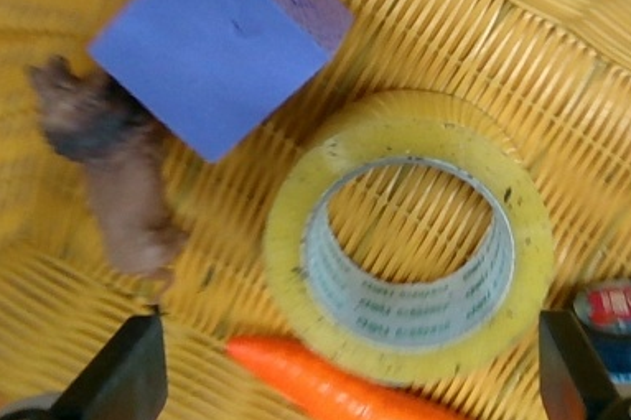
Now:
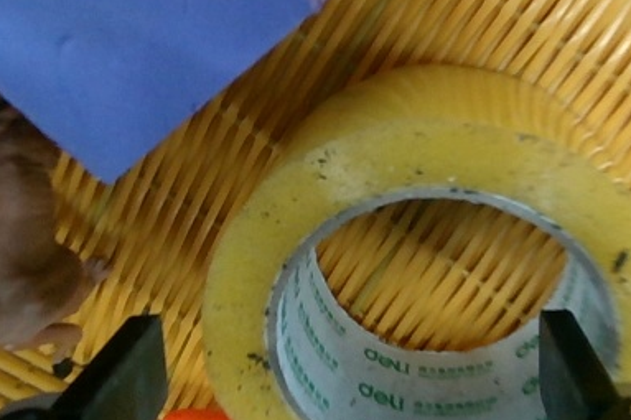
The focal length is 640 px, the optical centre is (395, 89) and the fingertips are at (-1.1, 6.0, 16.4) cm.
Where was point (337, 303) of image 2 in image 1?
[344, 254]
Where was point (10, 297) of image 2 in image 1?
[144, 242]
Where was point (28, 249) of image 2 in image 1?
[153, 213]
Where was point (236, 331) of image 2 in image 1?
[284, 254]
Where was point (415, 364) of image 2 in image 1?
[398, 291]
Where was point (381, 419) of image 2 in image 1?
[376, 317]
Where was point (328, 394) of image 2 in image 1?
[341, 300]
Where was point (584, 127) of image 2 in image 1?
[496, 125]
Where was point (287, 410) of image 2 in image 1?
[317, 305]
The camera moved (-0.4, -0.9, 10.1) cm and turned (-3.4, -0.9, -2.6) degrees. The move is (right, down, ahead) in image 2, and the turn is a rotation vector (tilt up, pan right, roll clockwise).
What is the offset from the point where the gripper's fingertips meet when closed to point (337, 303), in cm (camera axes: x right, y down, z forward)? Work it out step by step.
In image 1: (344, 254)
Lens distortion: small
Corrected for the turn = (344, 254) rotated by (3.4, 0.9, 2.6) degrees = (348, 212)
Shift in y = 212 - 303 = -91 px
Pixels from centre = 212 - 89 = 123 px
Depth = (focal length * move down - pixels from centre * move ahead) / shift = (640 * (-0.9) - 123 * 10.1) / (-91) = (-576 - 1242.3) / (-91) = -1818.3 / (-91) = 20.0 cm
Right of the camera = (x - centre x) * depth / focal length = (337 - 395) * 20.0 / 640 = -1.8 cm
Down from the camera = (y - centre y) * depth / focal length = (303 - 89) * 20.0 / 640 = 6.7 cm
Offset = (right, down, depth) - fingertips = (-1.8, 6.7, 20.0) - (-1.1, 6.0, 16.4) = (-0.7, 0.7, 3.6) cm
Between the fingers? no
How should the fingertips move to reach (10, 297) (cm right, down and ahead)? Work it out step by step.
In image 1: (144, 242)
Lens distortion: small
Corrected for the turn = (144, 242) rotated by (3.4, 0.9, 2.6) degrees = (153, 191)
Shift in x = 153 - 10 = 143 px
Pixels from centre = 153 - 395 = -242 px
Depth = (focal length * move right - pixels from centre * move ahead) / shift = (640 * (-0.4) - (-242) * 10.1) / 143 = (-256 - (-2444.2)) / 143 = 2188.2 / 143 = 15.3 cm
Right of the camera: about -9.4 cm
Down from the camera: about 5.0 cm
Offset = (right, down, depth) - fingertips = (-9.4, 5.0, 15.3) - (-1.1, 6.0, 16.4) = (-8.3, -1.0, -1.1) cm
Between the fingers? no
